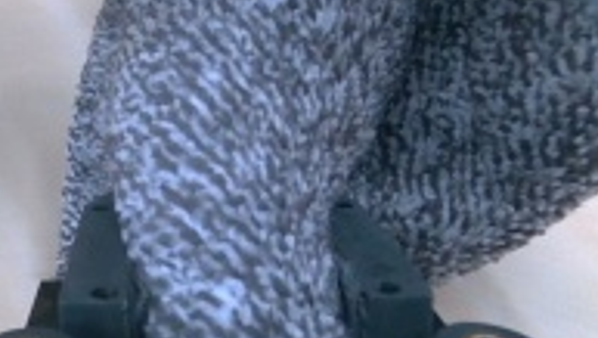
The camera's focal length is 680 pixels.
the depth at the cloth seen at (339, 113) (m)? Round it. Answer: It's roughly 0.10 m from the lens.
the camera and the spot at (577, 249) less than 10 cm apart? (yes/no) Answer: No
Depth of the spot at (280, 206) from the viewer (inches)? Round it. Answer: Estimated at 3 in.
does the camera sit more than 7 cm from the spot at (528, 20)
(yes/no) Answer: Yes
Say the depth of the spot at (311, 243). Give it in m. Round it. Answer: It's 0.08 m away.
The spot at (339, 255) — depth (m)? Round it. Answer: It's roughly 0.08 m from the lens.
